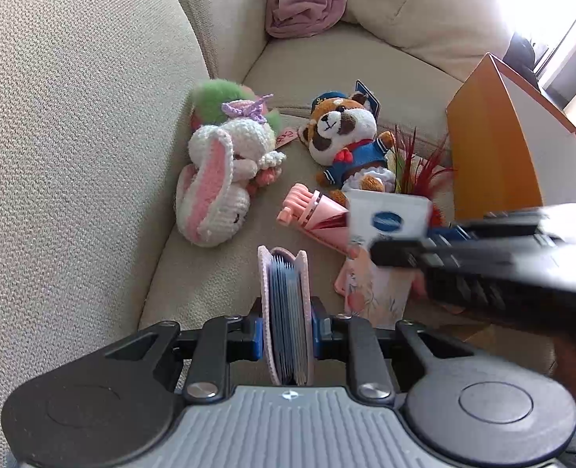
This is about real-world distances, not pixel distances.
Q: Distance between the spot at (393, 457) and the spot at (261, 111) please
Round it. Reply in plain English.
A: Straight-line distance, the spot at (393, 457) to the spot at (261, 111): 25 centimetres.
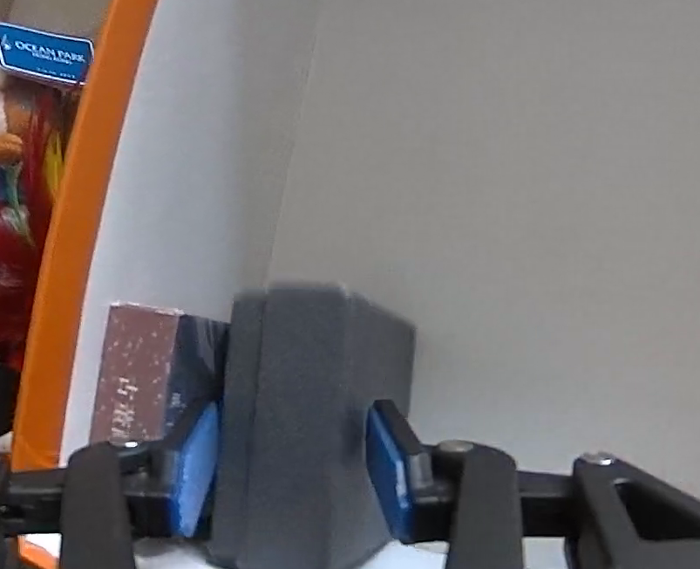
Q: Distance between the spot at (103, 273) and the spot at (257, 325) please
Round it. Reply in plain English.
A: Straight-line distance, the spot at (103, 273) to the spot at (257, 325): 5 centimetres.
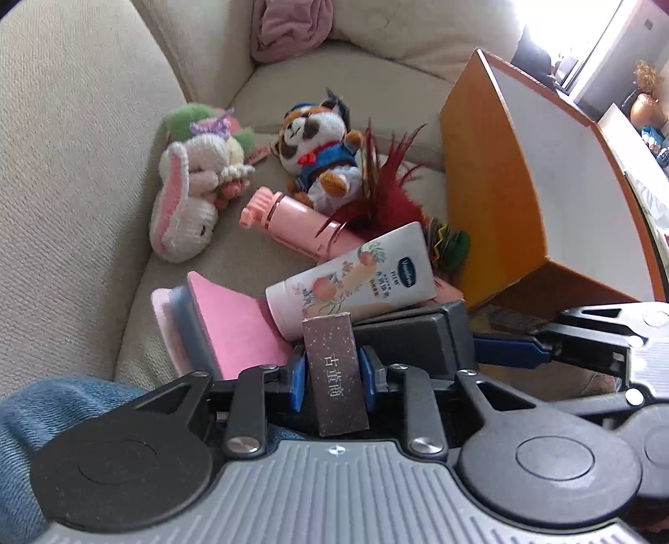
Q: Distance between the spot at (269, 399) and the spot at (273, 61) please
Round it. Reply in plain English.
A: Straight-line distance, the spot at (269, 399) to the spot at (273, 61): 50 centimetres.
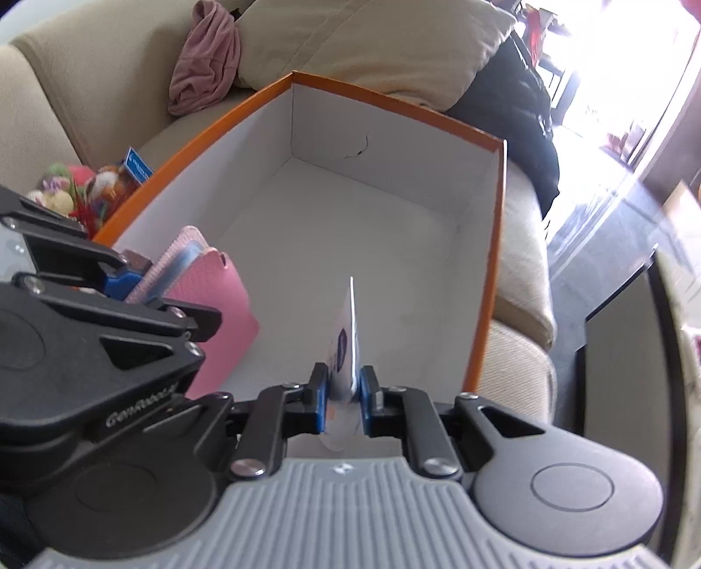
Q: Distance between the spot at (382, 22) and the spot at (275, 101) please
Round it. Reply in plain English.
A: Straight-line distance, the spot at (382, 22) to the spot at (275, 101): 30 centimetres.
